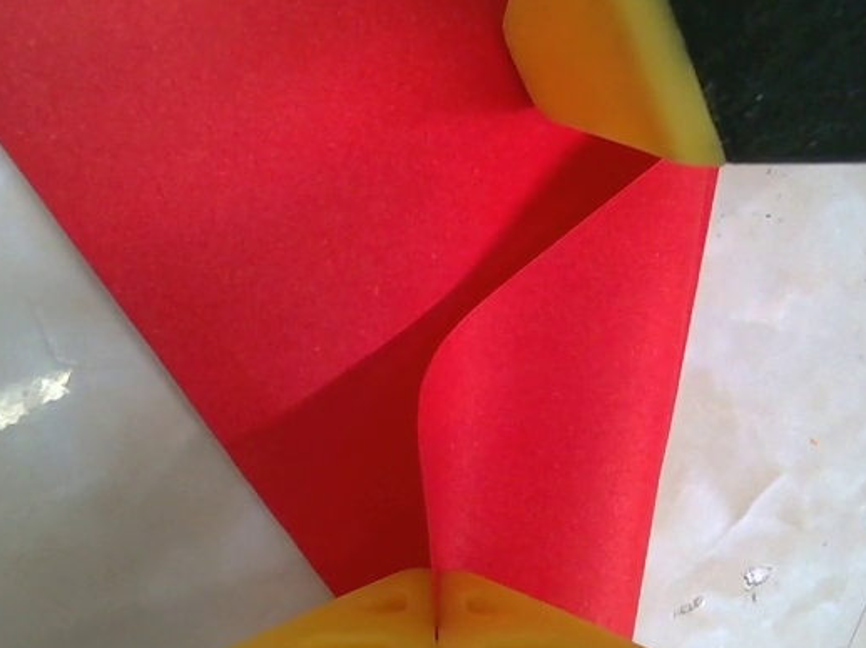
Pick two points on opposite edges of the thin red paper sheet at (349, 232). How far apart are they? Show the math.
True span ≈ 6.4 cm
Opposite edges: (168, 367), (527, 102)
Span in the image = √((527 - 168)² + (367 - 102)²) = 446 px
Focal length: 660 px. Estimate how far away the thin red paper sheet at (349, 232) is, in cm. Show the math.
Depth = focal length × true span / span in the image = 660 × 6.4 / 446 = 9.5 cm
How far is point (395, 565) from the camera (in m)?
0.099
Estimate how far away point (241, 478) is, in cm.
9.1
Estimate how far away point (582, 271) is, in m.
0.105
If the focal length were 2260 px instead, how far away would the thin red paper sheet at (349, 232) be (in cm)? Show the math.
Depth = focal length × true span / span in the image = 2260 × 6.4 / 446 = 32.4 cm
